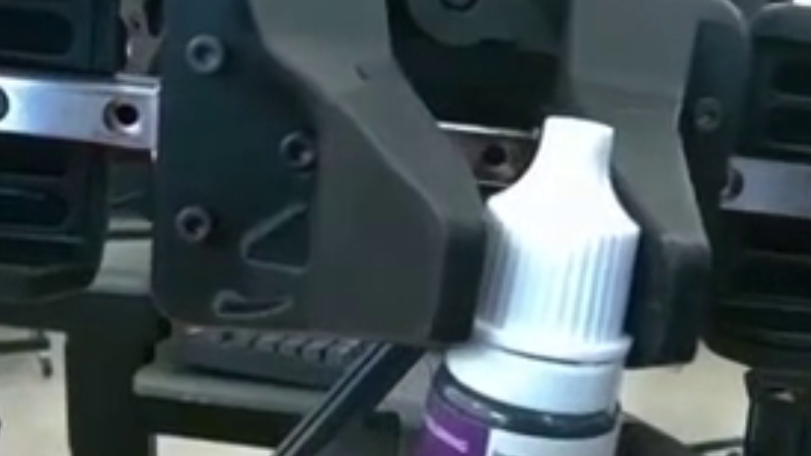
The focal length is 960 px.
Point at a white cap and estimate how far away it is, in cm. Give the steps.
Position in the image: (563, 232)
Endpoints: (550, 357), (572, 121)
Size in pixels = √((572 - 550)² + (357 - 121)²) = 237 px
Real size ≈ 2.2 cm
Depth = focal length · real size / size in pixels = 960 · 2.2 / 237 = 8.9 cm
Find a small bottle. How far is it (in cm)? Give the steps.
Position in the image: (522, 395)
Endpoints: (445, 357), (616, 392)
Size in pixels = √((616 - 445)² + (392 - 357)²) = 175 px
Real size ≈ 1.6 cm
Depth = focal length · real size / size in pixels = 960 · 1.6 / 175 = 8.8 cm
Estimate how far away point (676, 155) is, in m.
0.112
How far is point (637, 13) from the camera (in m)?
0.141
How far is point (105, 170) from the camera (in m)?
0.161
